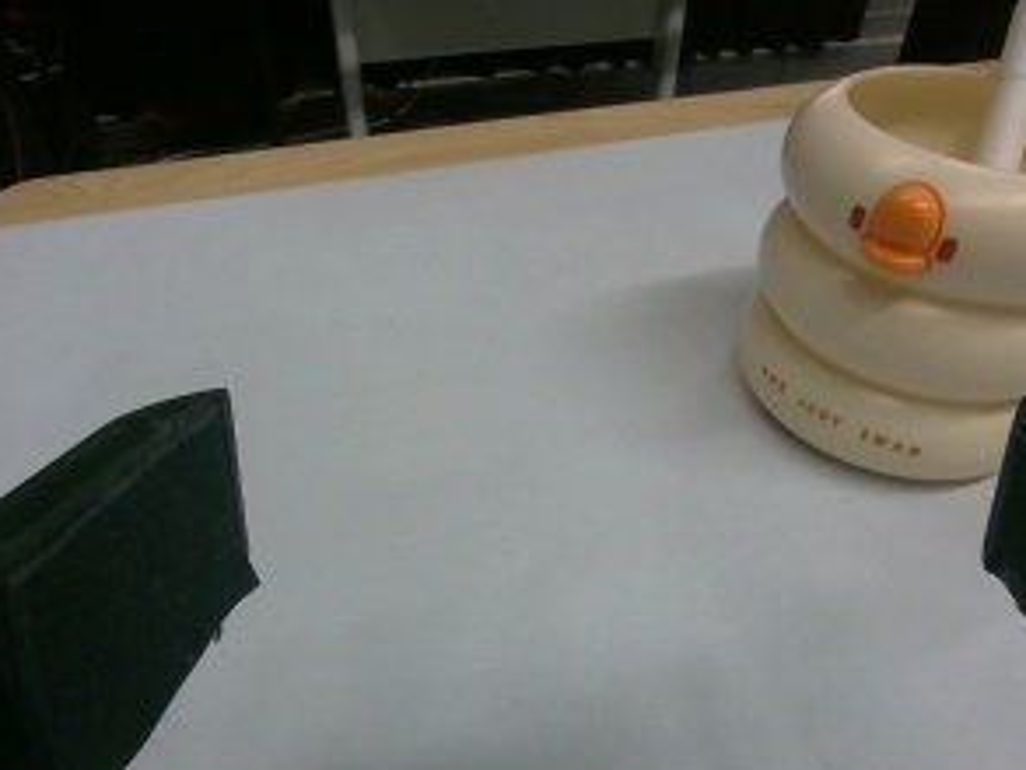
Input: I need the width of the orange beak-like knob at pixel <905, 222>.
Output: About 0.6 in.
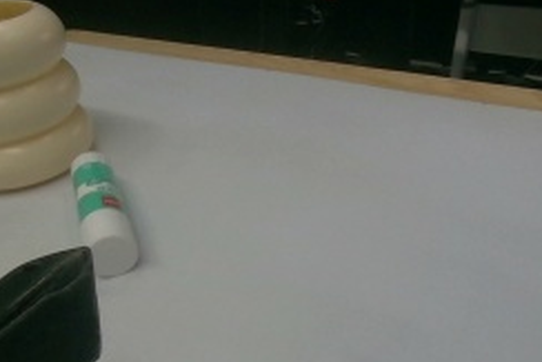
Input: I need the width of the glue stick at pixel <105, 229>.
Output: About 0.8 in.
